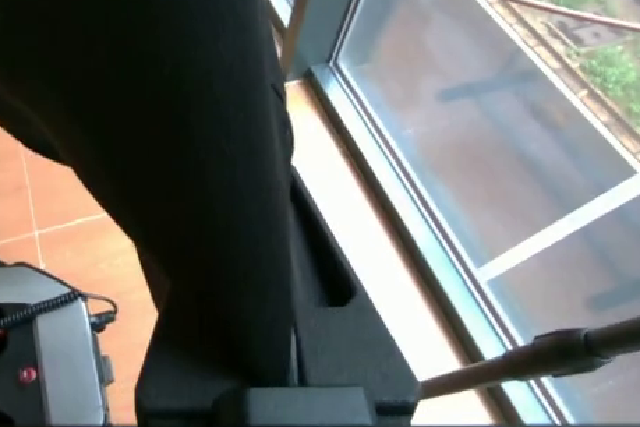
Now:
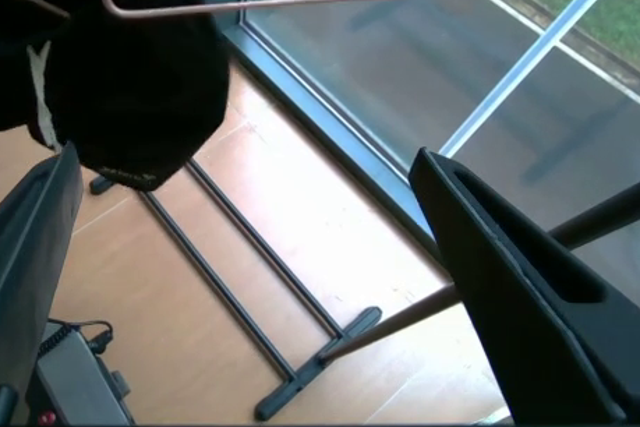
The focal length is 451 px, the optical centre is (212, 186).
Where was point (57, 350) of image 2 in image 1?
[59, 313]
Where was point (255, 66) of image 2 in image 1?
[333, 107]
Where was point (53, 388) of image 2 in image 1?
[43, 347]
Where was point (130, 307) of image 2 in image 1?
[140, 300]
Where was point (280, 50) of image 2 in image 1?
[362, 101]
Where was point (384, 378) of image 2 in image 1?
out of view
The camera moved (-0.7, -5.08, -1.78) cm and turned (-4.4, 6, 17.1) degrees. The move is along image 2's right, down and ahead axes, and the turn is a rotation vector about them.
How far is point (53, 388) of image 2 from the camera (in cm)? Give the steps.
Match in image 1: (43, 347)
Lens distortion: small
Corrected for the turn = (43, 347) rotated by (4.4, -6, -17.1) degrees = (45, 364)
Disparity in y = 364 - 388 = -24 px
Pixels from centre = 364 - 186 = 178 px
Depth = (focal length · move down - pixels from centre · move ahead) / disparity = (451 · (-5.08) - 178 · (-1.78)) / (-24) = (-2291.08 - (-316.84)) / (-24) = -1974.24 / (-24) = 82.3 cm
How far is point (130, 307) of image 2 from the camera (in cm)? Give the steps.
Match in image 1: (140, 300)
Lens distortion: small
Corrected for the turn = (140, 300) rotated by (4.4, -6, -17.1) degrees = (125, 289)
Disparity in y = 289 - 307 = -18 px
Pixels from centre = 289 - 186 = 103 px
Depth = (focal length · move down - pixels from centre · move ahead) / disparity = (451 · (-5.08) - 103 · (-1.78)) / (-18) = (-2291.08 - (-183.34)) / (-18) = -2107.74 / (-18) = 117.1 cm
